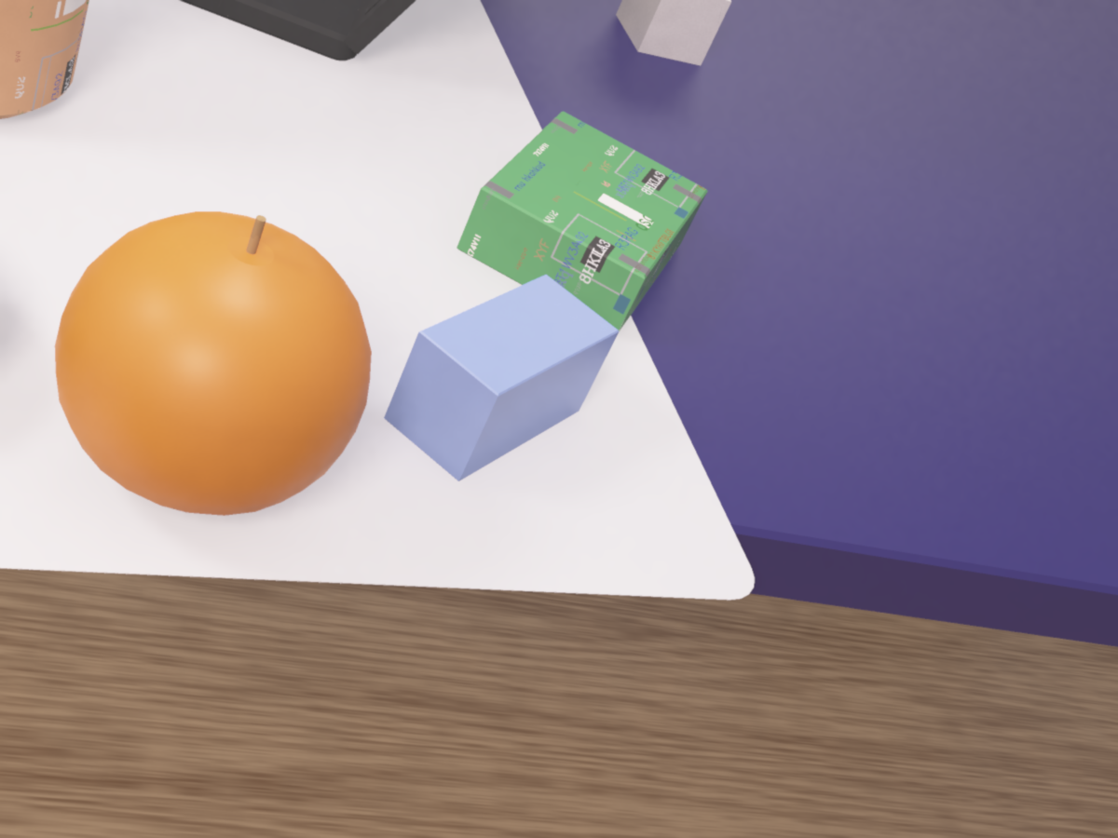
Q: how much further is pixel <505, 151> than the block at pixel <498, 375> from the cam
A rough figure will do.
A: 180 mm
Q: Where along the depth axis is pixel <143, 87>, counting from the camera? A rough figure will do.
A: 560 mm
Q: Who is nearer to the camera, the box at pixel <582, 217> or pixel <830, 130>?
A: the box at pixel <582, 217>
